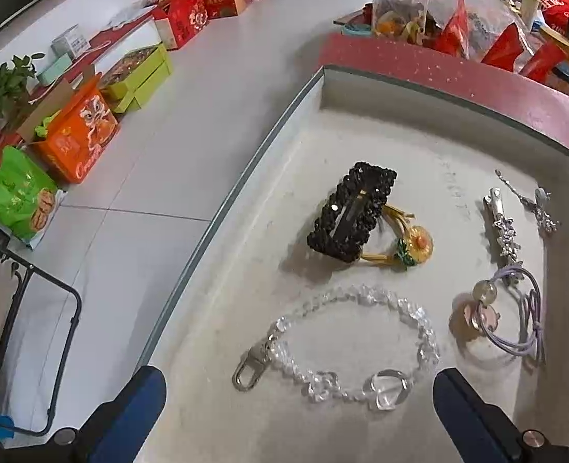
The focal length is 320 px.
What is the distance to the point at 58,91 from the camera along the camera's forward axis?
988 millimetres

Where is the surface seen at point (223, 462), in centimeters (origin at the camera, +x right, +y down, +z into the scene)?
(-3.0, 10.7, 12.0)

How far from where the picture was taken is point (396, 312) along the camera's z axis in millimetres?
149

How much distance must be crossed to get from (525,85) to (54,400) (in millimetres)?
1203

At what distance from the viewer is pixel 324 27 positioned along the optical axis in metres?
1.583

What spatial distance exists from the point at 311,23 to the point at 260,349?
2.009 metres

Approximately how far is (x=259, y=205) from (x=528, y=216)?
18.1cm

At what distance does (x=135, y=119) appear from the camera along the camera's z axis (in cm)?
126.6

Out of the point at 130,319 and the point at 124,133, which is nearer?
the point at 130,319

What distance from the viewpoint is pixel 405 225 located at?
168mm

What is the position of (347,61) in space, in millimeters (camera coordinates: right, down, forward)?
(61, -175, 289)

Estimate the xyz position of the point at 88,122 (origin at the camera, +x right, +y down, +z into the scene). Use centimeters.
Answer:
(-77.4, -46.0, 105.5)

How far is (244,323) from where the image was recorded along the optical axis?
0.156m

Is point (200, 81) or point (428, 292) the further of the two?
point (200, 81)

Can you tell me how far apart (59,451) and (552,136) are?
394 millimetres

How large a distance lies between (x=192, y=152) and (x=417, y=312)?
1052 mm

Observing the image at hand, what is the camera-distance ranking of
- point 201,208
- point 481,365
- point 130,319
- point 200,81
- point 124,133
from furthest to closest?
point 200,81
point 124,133
point 201,208
point 130,319
point 481,365

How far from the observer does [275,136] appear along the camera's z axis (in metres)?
0.185

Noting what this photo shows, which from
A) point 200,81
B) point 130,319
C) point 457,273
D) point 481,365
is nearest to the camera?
point 481,365

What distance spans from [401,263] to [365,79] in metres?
0.143

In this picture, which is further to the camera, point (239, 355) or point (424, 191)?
point (424, 191)

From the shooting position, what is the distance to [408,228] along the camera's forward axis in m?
0.166

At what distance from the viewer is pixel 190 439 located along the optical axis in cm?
12.7
